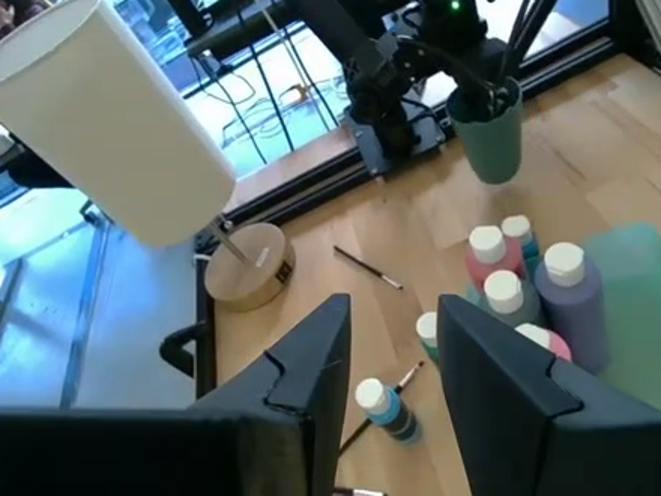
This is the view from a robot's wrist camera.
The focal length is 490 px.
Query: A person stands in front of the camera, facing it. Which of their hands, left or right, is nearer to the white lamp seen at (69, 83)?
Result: Right.
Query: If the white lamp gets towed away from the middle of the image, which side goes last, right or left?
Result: Right.
